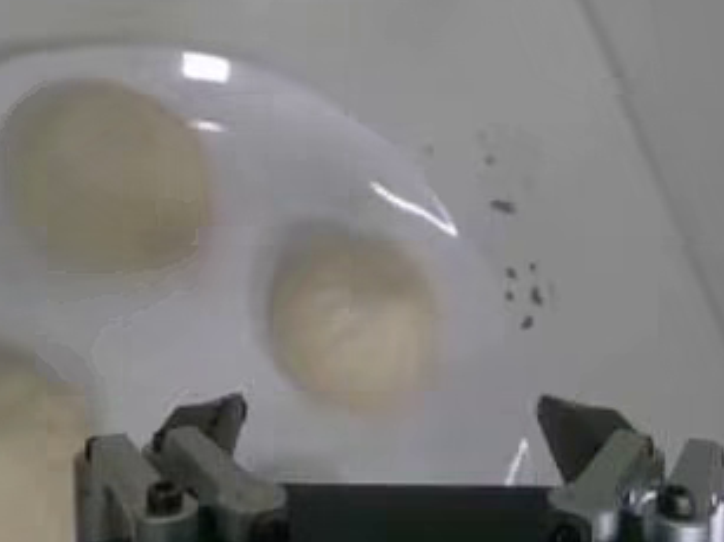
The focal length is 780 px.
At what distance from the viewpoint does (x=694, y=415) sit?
470mm

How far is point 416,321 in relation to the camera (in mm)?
385

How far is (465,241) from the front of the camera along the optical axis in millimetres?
405

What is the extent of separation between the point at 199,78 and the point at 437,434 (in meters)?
0.199

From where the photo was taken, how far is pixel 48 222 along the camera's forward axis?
314 mm

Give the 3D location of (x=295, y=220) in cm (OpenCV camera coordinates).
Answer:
(-3.1, -2.4, 37.2)

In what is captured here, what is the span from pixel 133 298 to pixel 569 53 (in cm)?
35.8

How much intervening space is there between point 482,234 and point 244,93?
0.157 meters

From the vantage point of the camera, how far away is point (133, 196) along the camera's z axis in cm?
33.5

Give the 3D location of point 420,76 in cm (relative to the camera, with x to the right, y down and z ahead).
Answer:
(3.5, -11.5, 45.7)

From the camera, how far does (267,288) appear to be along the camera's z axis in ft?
1.166

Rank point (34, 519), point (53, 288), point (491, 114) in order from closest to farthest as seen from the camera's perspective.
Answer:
point (34, 519) → point (53, 288) → point (491, 114)

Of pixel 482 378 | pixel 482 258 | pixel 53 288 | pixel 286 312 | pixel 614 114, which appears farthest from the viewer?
pixel 614 114

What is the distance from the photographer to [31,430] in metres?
0.289

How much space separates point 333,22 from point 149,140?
15.0cm

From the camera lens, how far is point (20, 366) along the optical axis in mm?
294

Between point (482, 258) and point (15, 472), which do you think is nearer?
point (15, 472)

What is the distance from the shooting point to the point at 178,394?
32.1 cm

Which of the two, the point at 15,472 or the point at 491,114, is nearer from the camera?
the point at 15,472

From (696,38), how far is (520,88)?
4.83 inches

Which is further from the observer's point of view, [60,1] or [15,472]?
[60,1]

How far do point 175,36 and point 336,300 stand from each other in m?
0.154

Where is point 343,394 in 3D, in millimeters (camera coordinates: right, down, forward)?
(-8, 55, 356)
